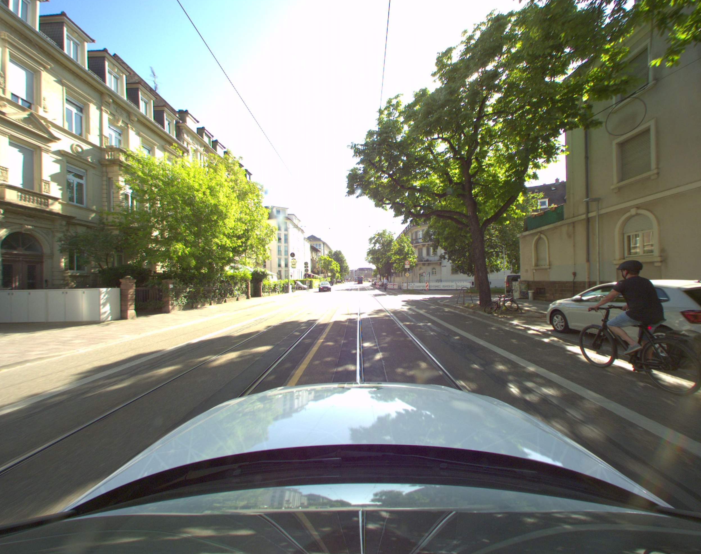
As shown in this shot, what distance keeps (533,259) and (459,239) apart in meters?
4.37

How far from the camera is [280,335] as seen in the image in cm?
779

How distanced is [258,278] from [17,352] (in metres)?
21.1

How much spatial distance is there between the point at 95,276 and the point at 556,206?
26404 mm

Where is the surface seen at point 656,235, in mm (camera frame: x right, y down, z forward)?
(10645, -1418, 9275)

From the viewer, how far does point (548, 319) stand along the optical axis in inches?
313

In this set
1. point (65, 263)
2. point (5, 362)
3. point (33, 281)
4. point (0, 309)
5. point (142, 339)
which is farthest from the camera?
point (65, 263)

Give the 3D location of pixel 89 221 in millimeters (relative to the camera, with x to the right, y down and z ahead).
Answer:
(-15142, -3165, 16152)

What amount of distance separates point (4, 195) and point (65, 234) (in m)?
2.97

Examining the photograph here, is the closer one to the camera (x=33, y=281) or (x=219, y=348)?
(x=219, y=348)

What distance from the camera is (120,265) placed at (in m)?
18.8

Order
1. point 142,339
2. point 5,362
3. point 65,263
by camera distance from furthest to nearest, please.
point 65,263 > point 142,339 > point 5,362

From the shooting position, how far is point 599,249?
1150 cm

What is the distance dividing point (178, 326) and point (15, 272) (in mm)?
9473

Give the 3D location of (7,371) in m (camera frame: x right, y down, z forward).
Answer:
(-6.44, 1.76, 5.24)

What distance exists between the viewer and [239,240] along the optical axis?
671 inches

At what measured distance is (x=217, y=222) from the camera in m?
16.6

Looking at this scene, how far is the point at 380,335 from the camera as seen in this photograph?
743cm

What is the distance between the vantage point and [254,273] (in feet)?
87.7

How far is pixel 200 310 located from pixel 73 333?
6619 millimetres

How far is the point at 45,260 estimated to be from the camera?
46.1ft

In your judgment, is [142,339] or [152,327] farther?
[152,327]

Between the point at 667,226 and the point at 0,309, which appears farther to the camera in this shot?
the point at 0,309
